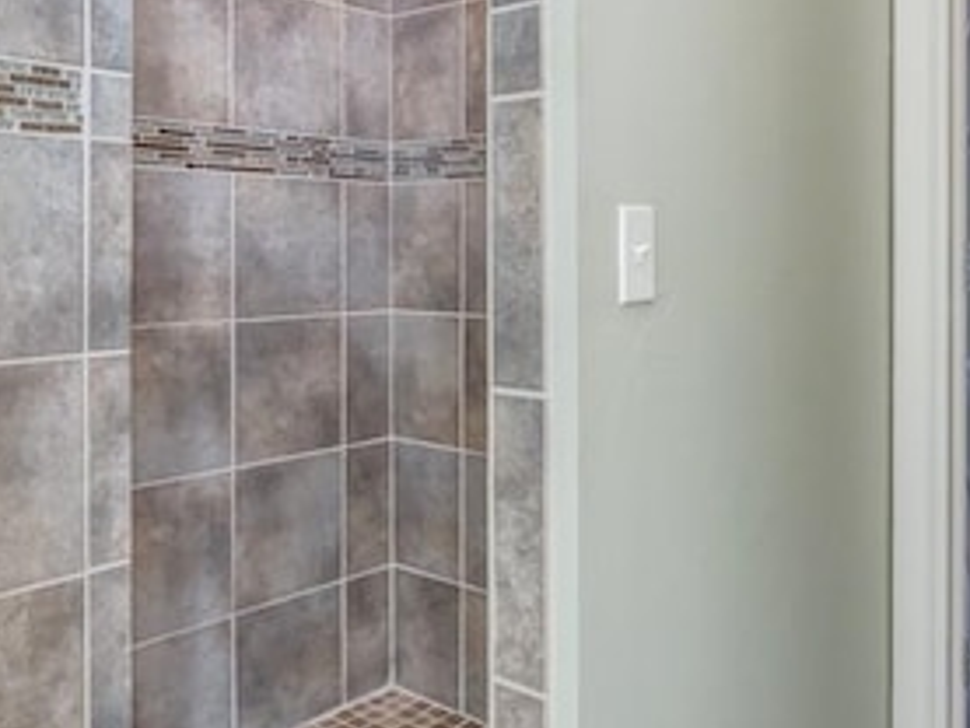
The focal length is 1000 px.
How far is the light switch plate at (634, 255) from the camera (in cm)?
123.5
